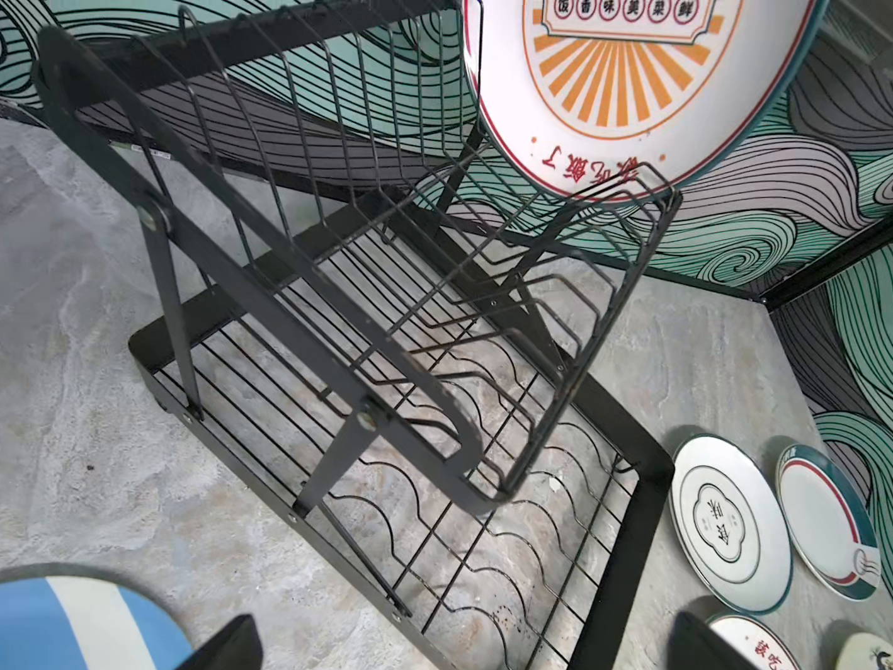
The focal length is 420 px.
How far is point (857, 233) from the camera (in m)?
0.71
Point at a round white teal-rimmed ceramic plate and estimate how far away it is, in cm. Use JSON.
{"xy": [621, 87], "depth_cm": 26.7}
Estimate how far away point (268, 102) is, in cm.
42.2
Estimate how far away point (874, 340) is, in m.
0.69
